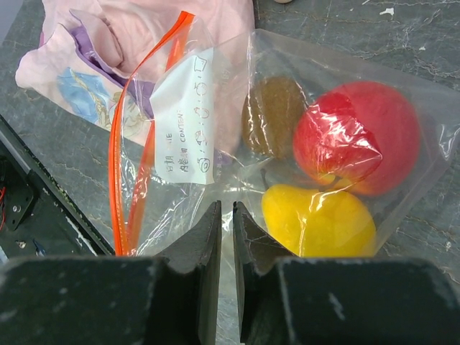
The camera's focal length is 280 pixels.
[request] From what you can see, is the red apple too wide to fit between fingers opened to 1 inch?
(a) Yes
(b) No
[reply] a
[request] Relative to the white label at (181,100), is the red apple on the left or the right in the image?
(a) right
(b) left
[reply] a
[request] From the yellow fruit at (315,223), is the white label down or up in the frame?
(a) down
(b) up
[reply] b
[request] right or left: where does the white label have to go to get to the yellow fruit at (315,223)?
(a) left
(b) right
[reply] b
